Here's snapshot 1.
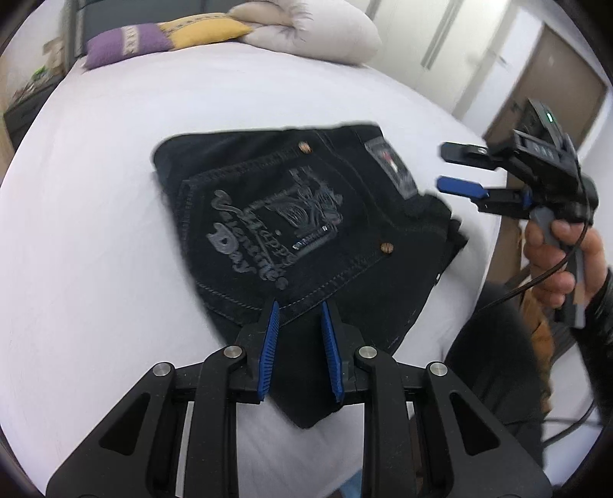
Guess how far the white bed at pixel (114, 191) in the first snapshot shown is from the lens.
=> Around 8.4 inches.
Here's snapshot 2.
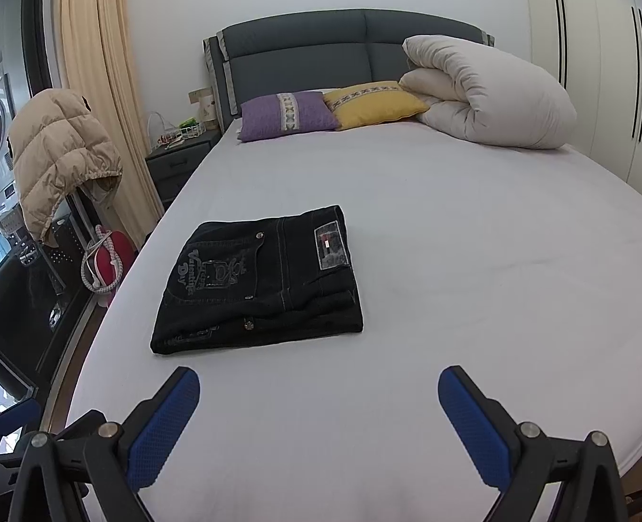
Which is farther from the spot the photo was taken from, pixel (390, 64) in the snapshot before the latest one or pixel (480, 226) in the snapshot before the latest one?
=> Pixel (390, 64) in the snapshot before the latest one is the more distant one.
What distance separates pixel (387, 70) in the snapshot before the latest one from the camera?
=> About 63.9 inches from the camera.
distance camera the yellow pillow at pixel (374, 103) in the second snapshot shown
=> Its depth is about 47.4 inches.
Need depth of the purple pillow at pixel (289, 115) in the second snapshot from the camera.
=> Its depth is about 45.5 inches.
